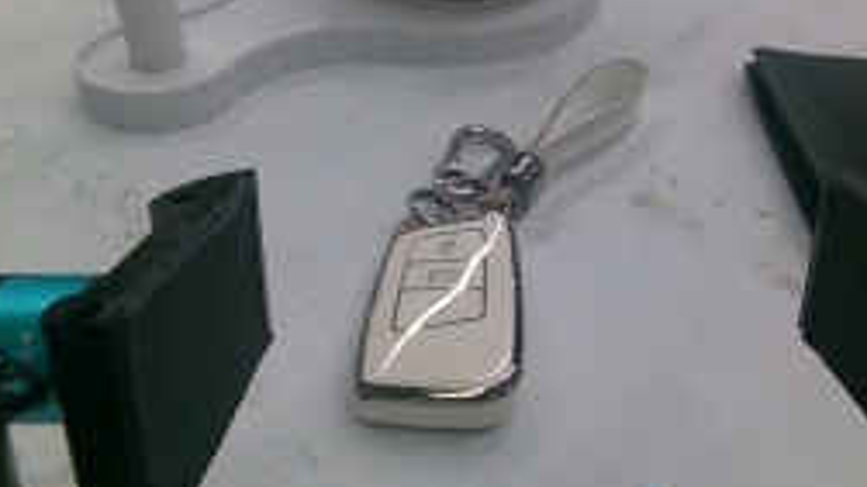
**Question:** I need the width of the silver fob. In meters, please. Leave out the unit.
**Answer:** 0.038

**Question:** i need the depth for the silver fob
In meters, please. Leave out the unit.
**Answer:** 0.181

